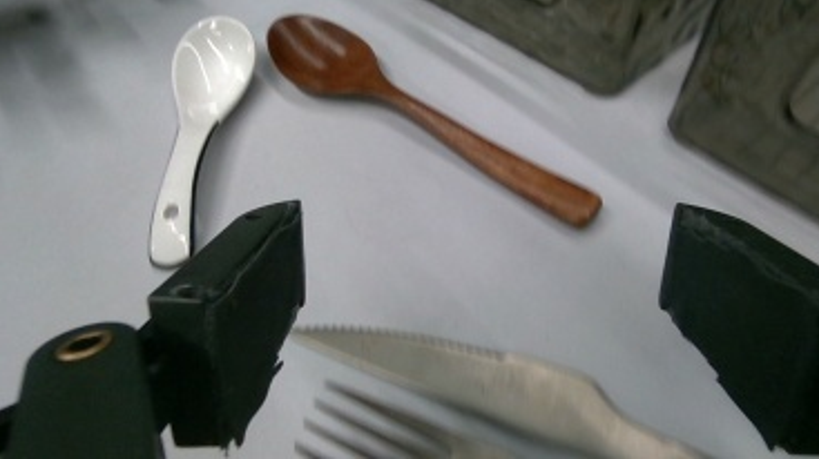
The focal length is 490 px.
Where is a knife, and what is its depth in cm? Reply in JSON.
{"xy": [509, 386], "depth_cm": 14.2}
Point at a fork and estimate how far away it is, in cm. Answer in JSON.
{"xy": [440, 435], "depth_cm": 13.6}
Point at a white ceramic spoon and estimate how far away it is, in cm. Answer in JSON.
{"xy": [213, 61], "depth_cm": 23.5}
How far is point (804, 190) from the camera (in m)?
0.16
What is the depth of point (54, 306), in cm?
17.7
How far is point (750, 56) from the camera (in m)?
0.15
